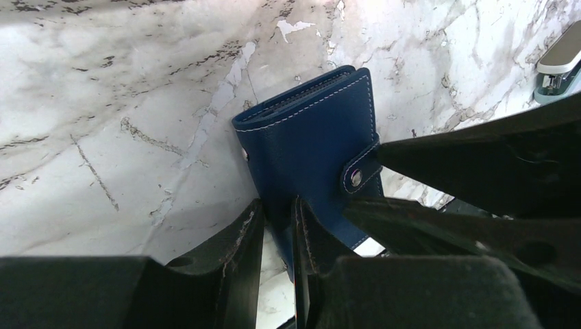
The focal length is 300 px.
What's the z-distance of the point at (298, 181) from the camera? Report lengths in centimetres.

approximately 14.0 centimetres

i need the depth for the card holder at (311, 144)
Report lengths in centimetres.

approximately 13.6 centimetres

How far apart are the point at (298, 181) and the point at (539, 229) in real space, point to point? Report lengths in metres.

approximately 0.089 metres

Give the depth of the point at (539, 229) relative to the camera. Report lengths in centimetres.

approximately 8.6 centimetres

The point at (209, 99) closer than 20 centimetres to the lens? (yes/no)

yes

